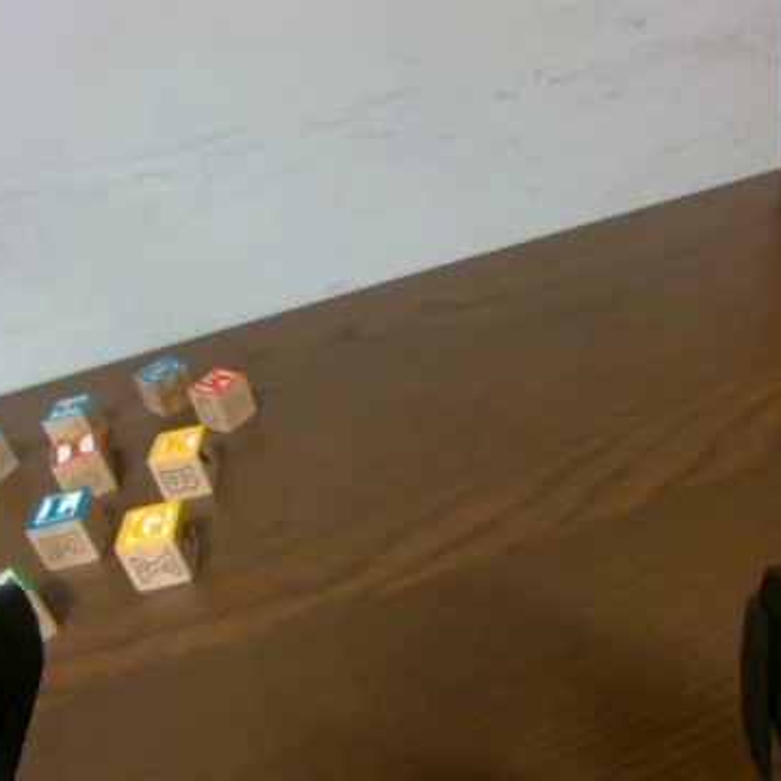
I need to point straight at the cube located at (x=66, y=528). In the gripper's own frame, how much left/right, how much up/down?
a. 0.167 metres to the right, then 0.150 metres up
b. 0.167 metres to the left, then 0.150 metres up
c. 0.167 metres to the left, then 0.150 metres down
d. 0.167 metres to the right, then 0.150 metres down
c
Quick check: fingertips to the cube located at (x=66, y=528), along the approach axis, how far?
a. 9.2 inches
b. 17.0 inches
a
